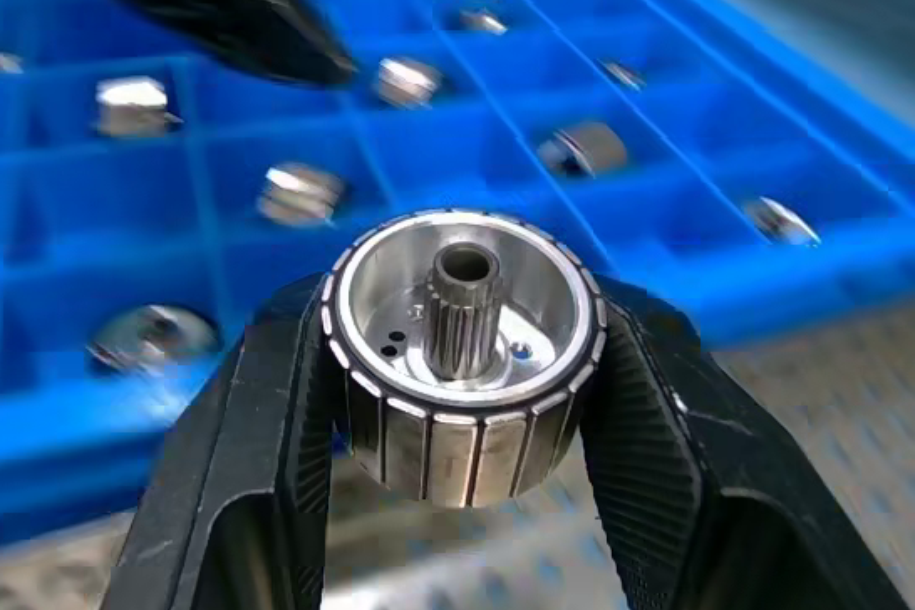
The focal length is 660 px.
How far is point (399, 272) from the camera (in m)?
0.09
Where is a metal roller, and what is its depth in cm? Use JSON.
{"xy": [466, 319], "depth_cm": 7.7}
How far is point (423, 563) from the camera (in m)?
0.16
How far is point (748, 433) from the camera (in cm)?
6.3
